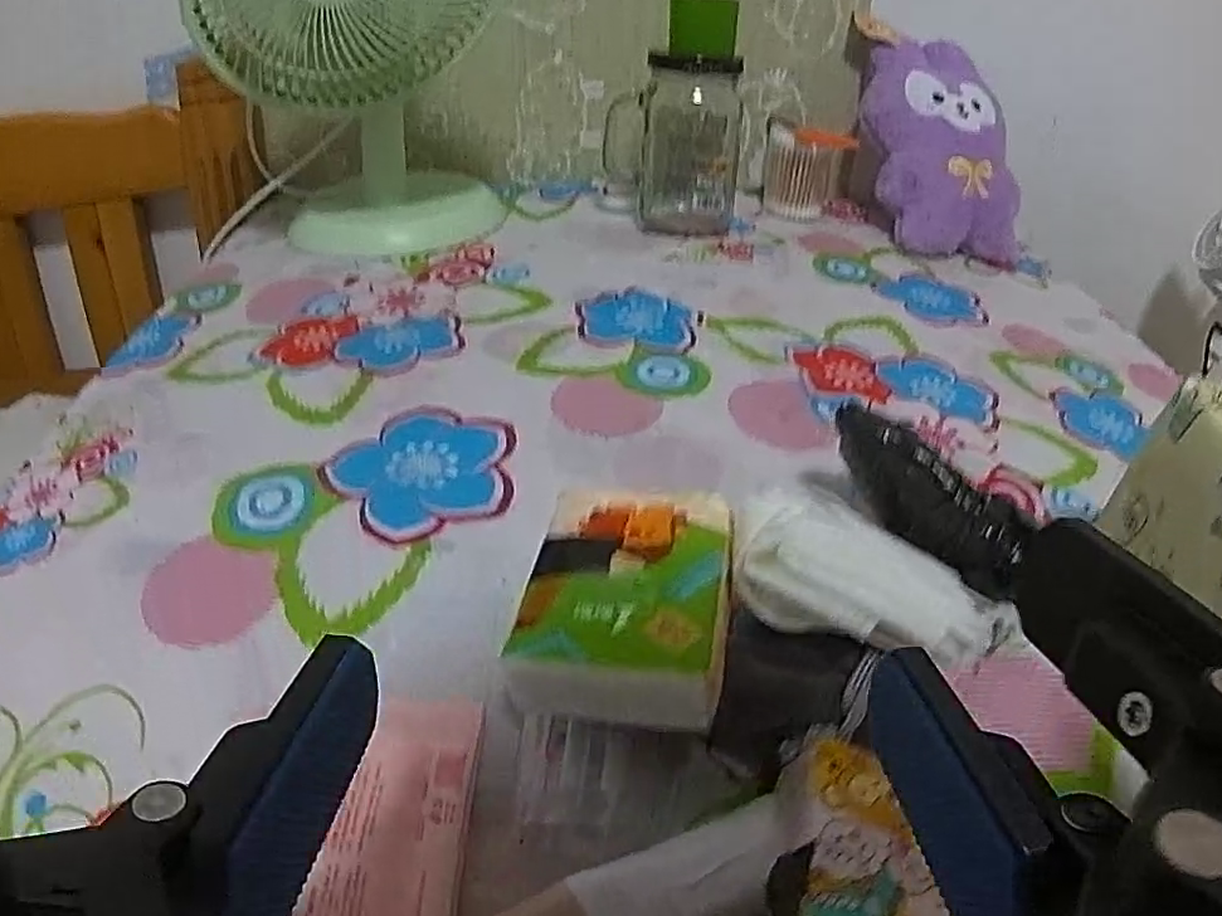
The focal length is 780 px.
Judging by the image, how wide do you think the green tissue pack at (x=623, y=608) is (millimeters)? Around 54mm
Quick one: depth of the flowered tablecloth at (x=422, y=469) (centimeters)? Around 32.2cm
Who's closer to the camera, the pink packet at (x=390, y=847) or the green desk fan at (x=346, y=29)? The pink packet
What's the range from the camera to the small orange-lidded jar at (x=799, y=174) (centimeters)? Around 61.9cm
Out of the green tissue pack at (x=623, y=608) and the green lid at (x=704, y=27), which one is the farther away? The green lid
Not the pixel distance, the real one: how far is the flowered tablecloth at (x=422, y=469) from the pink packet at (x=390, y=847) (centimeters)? Around 17.7cm
